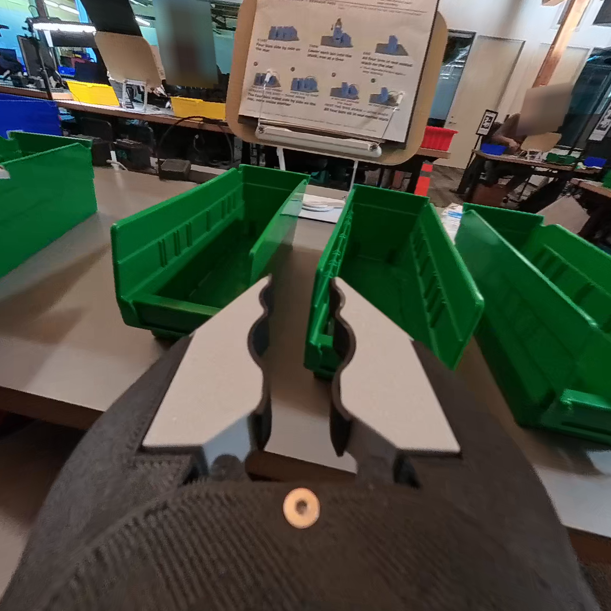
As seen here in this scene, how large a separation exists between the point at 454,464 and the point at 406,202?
0.405 m

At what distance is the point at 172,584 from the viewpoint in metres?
0.042

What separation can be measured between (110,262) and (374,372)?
1.252ft

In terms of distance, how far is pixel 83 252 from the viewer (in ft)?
1.203

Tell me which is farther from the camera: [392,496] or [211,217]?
[211,217]

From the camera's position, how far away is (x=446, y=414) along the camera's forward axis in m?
0.070

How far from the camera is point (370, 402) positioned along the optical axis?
0.073 m

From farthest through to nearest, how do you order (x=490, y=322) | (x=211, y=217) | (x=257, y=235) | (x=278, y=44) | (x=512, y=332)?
(x=278, y=44)
(x=257, y=235)
(x=211, y=217)
(x=490, y=322)
(x=512, y=332)

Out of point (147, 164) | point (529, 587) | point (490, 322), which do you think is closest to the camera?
point (529, 587)

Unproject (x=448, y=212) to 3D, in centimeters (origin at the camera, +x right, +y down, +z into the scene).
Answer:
(36.1, -23.4, 74.6)

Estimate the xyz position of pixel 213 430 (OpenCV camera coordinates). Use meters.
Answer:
(-0.021, 0.028, 0.066)

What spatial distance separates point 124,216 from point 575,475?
611 mm

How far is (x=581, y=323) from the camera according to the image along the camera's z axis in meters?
0.186

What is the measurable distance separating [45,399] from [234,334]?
19.9cm

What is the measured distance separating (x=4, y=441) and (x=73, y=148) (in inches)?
13.88

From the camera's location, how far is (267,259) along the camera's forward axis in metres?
0.256

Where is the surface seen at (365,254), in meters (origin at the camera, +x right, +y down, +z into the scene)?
(0.092, -0.079, 0.456)

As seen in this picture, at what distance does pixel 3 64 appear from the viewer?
2.192 metres

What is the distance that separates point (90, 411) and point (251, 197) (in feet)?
1.083

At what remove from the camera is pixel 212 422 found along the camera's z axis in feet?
0.222

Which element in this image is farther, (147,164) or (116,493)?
(147,164)

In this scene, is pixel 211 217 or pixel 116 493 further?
pixel 211 217

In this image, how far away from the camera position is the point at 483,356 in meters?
0.300
